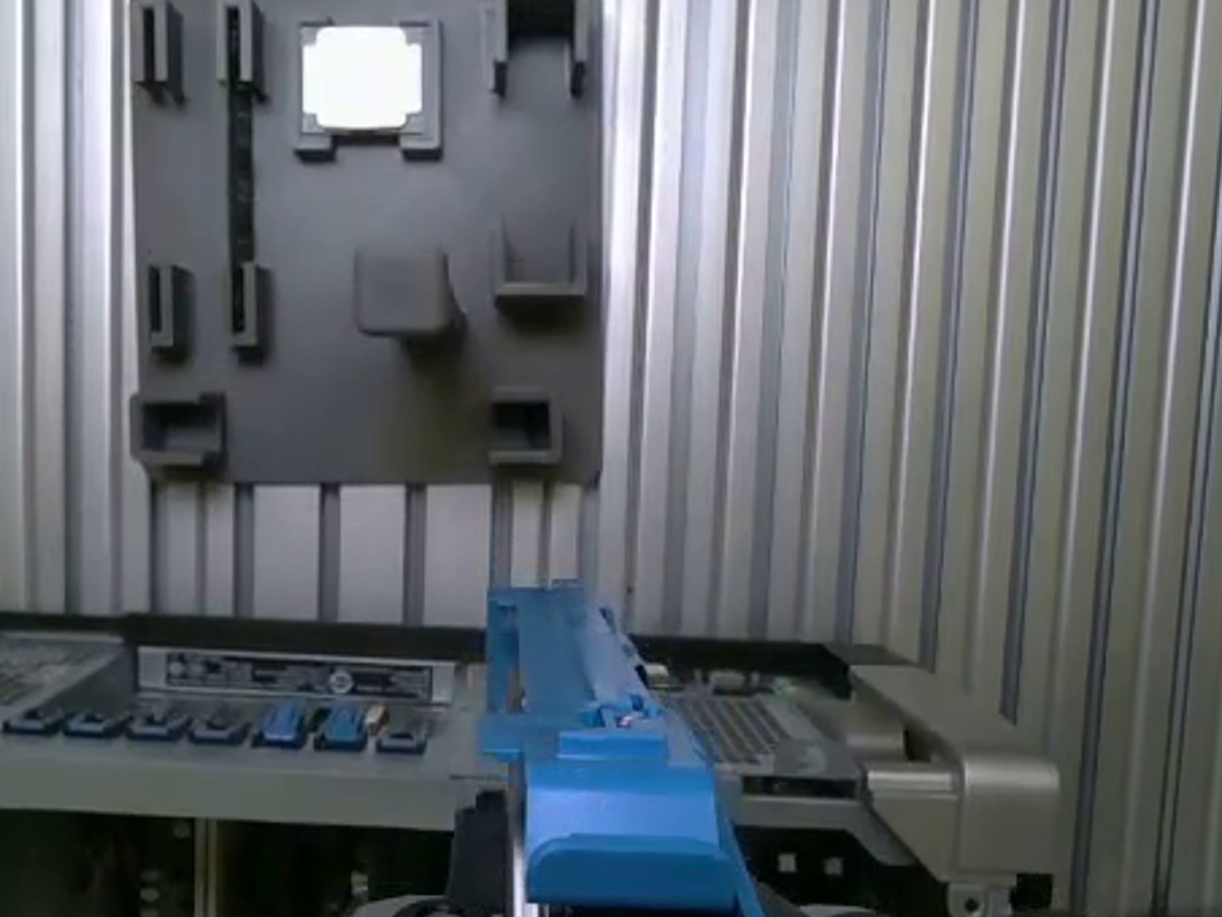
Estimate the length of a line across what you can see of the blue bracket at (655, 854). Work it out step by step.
Real size ~ 2.4 cm
Opposite edges: (525, 873), (736, 843)
Size in the image = sqrt((736 - 525)**2 + (873 - 843)**2) = 213 px
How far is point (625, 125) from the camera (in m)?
0.472
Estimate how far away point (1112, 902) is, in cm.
50.7
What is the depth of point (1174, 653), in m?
0.490
